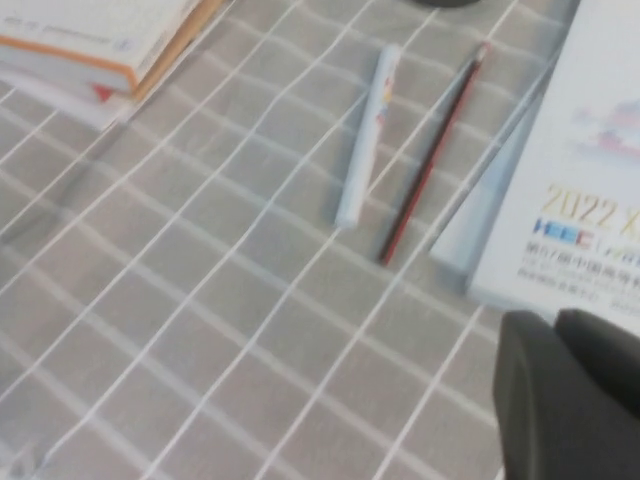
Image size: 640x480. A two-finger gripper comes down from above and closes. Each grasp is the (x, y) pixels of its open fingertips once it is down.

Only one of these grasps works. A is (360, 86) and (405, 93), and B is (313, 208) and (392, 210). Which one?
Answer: A

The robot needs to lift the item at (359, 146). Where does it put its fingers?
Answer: [[344, 127], [399, 134]]

